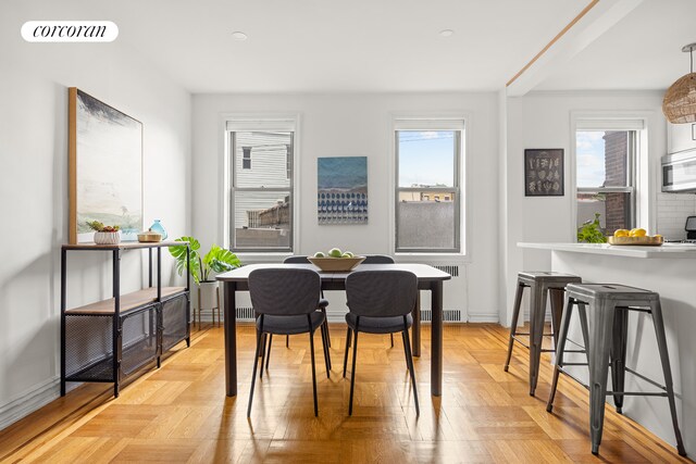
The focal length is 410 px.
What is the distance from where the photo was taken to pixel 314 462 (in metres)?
2.00

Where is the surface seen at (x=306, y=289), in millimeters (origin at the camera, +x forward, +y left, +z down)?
(2506, 257, 353)

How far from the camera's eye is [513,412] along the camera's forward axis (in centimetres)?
253

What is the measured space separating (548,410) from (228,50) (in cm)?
391

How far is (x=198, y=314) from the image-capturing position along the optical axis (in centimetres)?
489

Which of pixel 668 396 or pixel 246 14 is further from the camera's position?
pixel 246 14

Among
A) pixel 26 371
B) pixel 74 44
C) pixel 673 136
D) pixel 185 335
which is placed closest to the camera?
pixel 26 371

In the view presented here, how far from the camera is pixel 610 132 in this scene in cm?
510

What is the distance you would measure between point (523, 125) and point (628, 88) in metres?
1.29

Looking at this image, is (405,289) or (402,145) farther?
(402,145)

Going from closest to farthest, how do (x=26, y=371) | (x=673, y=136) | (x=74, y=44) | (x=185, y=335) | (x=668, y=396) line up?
(x=668, y=396) < (x=26, y=371) < (x=74, y=44) < (x=185, y=335) < (x=673, y=136)

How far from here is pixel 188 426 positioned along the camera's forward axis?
2363 millimetres

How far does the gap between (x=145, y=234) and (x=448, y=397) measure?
8.82 ft

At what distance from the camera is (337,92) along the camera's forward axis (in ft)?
16.4

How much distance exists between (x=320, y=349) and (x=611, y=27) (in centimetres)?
376

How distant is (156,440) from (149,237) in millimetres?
1731

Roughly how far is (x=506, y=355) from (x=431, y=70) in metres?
2.95

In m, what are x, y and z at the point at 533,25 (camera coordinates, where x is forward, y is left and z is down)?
(3.42, -1.55, -1.73)

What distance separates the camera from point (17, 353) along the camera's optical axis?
2.43 meters

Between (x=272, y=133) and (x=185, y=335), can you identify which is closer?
(x=185, y=335)

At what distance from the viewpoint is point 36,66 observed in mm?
2588

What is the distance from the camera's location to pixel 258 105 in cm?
506

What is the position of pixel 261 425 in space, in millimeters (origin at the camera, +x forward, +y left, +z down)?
(2367, 500, 1120)
